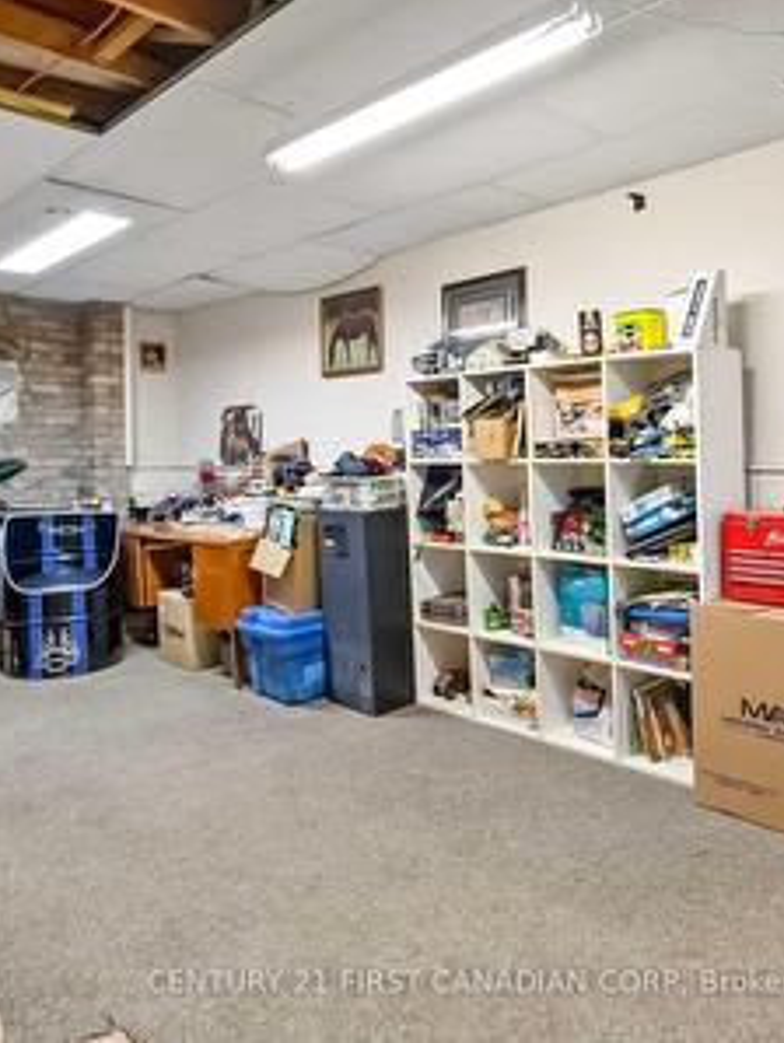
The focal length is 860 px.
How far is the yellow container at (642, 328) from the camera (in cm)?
335.7
